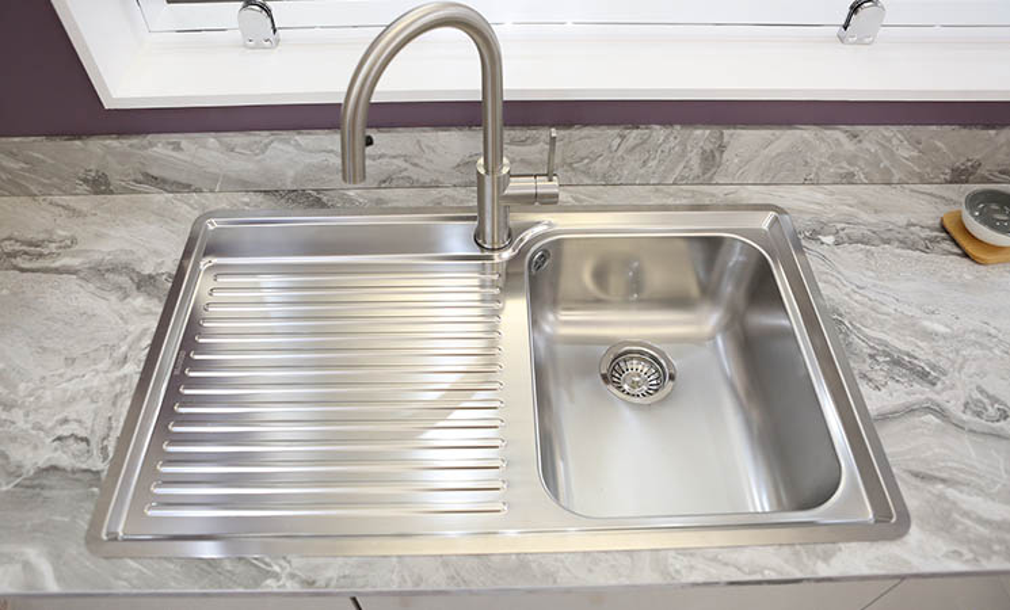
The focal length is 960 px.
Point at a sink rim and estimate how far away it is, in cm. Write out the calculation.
Location: (528, 537)
Opposite edges: (134, 401), (866, 415)
Apparent size = √((866 − 134)² + (415 − 401)²) = 732 px
Real size ≈ 81.2 cm
Distance from the camera = focal length × real size ÷ apparent size = 960 × 81.2 ÷ 732 = 106.5 cm
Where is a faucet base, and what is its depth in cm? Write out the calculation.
Location: (492, 208)
Opposite edges: (492, 248), (502, 159)
Apparent size = √((502 − 492)² + (248 − 159)²) = 90 px
Real size ≈ 12.3 cm
Distance from the camera = focal length × real size ÷ apparent size = 960 × 12.3 ÷ 90 = 131.2 cm
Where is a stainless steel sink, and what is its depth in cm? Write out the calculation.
Location: (495, 389)
Opposite edges: (136, 396), (854, 382)
Apparent size = √((854 − 136)² + (396 − 382)²) = 718 px
Real size ≈ 94.7 cm
Distance from the camera = focal length × real size ÷ apparent size = 960 × 94.7 ÷ 718 = 126.6 cm
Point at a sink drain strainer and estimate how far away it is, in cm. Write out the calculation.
Location: (637, 372)
Opposite edges: (599, 362), (673, 381)
Apparent size = √((673 − 599)² + (381 − 362)²) = 76 px
Real size ≈ 11.0 cm
Distance from the camera = focal length × real size ÷ apparent size = 960 × 11.0 ÷ 76 = 138.9 cm
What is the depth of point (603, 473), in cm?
127.5
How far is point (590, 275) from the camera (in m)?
1.428
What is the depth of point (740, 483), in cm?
127.5
